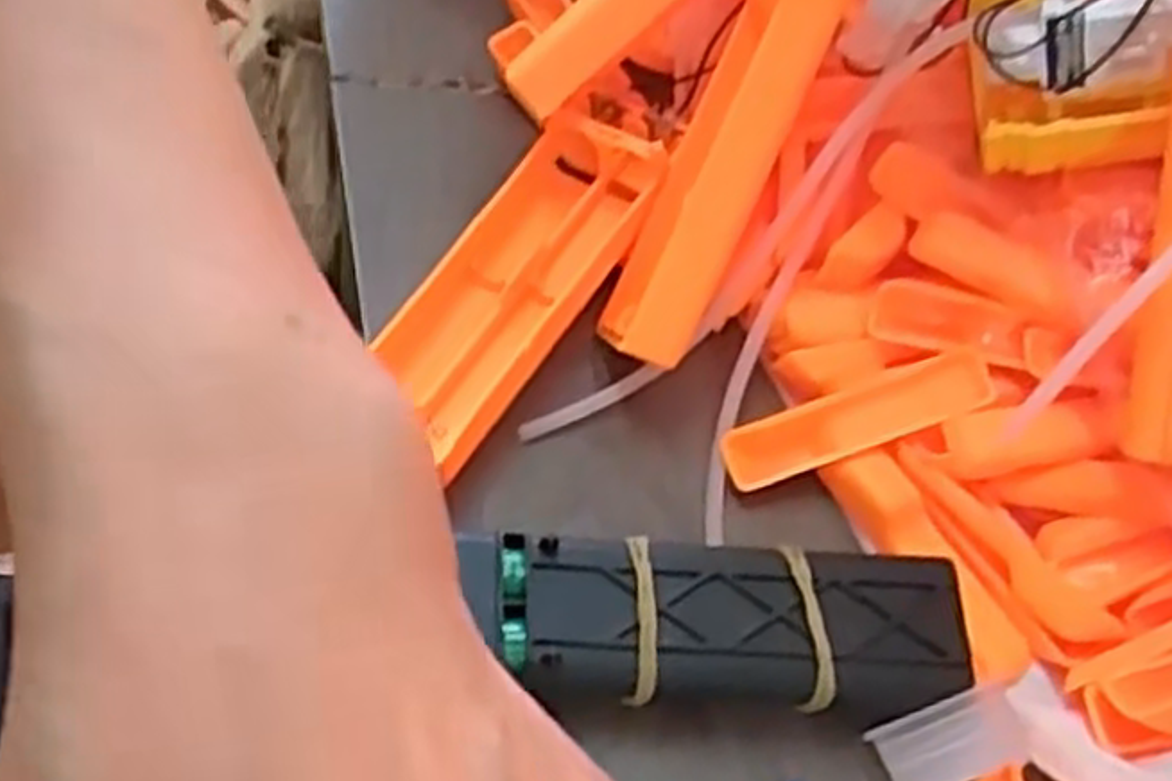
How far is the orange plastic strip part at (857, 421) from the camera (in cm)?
29.6
